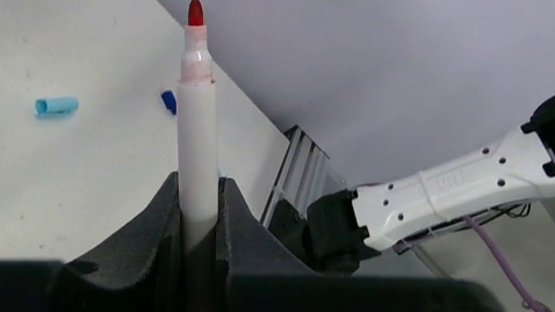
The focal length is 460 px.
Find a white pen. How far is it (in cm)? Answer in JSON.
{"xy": [196, 87], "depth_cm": 9.8}
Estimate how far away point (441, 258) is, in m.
0.98
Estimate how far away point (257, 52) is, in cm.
77.1
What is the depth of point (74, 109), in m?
0.49
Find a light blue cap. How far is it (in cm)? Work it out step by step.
Position in the image: (47, 106)
Endpoints: (36, 108), (78, 105)
Span in pixels = √((78 − 36)² + (108 − 105)²) = 42 px
Physical span ≈ 4.2 cm
Depth = focal length × physical span ÷ span in pixels = 460 × 4.2 ÷ 42 = 46.0 cm
